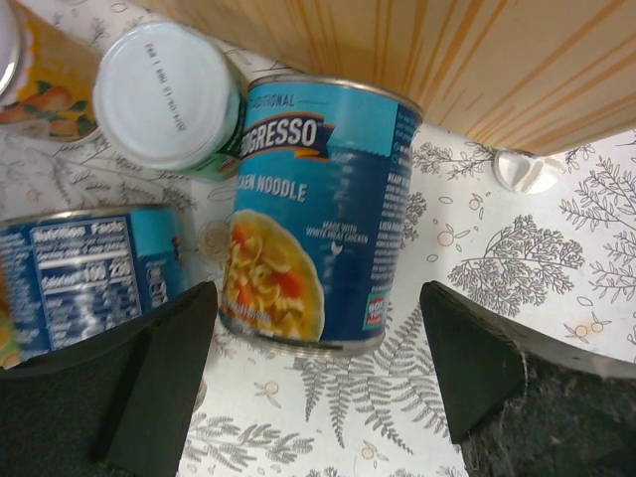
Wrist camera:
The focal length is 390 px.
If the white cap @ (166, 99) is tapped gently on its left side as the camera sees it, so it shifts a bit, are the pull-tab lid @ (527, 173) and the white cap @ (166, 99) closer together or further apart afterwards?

Closer together.

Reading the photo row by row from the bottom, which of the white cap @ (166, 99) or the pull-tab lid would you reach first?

The pull-tab lid.

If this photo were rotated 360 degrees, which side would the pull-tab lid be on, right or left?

Right.

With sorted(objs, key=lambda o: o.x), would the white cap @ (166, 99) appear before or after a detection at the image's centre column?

Before.

